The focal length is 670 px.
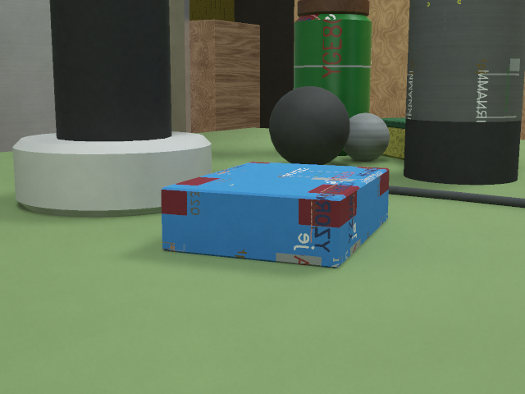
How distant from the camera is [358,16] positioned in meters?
0.584

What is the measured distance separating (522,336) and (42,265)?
0.527 feet

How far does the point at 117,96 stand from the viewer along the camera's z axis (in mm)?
336

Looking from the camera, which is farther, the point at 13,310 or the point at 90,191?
the point at 90,191

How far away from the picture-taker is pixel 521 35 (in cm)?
42.6

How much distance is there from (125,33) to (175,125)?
270.6cm

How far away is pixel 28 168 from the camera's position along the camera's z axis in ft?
1.090

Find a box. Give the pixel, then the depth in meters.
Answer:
[276,213], 0.241 meters

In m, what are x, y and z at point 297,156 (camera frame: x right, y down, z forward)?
(0.026, -0.030, 0.497)

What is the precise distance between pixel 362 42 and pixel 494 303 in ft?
1.382

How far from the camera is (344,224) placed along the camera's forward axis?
240mm

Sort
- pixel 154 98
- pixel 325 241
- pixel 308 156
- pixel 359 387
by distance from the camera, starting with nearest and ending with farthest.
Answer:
pixel 359 387 < pixel 325 241 < pixel 154 98 < pixel 308 156

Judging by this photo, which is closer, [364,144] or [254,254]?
[254,254]

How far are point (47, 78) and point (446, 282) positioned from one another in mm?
753

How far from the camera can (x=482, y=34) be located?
16.36 inches

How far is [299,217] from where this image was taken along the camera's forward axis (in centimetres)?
23.8

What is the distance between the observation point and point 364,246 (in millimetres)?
269

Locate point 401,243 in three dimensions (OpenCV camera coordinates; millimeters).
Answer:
(57, 19, 275)
